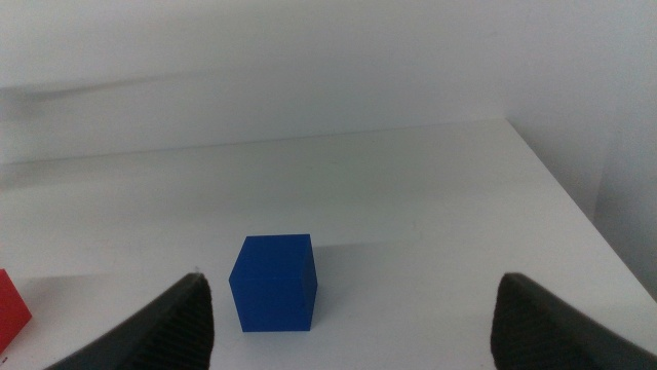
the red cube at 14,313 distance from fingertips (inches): 13.6
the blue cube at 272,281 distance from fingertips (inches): 7.6
